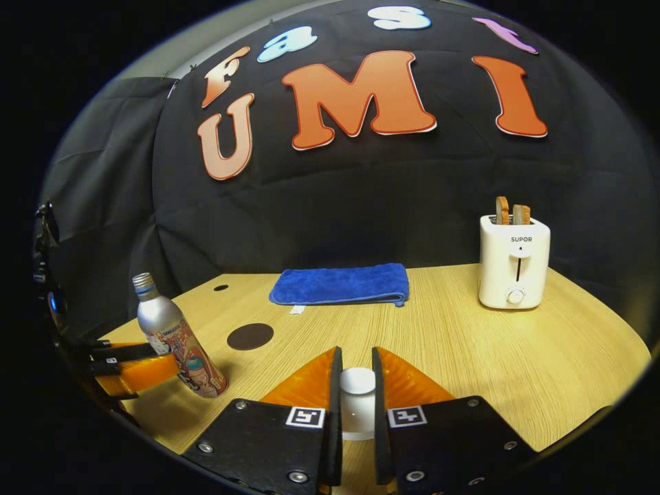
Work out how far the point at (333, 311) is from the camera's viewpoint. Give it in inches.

16.9 inches

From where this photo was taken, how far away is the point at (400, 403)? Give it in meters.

0.068 meters

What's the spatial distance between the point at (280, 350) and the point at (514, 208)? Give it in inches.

21.8 inches

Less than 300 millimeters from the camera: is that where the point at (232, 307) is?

no

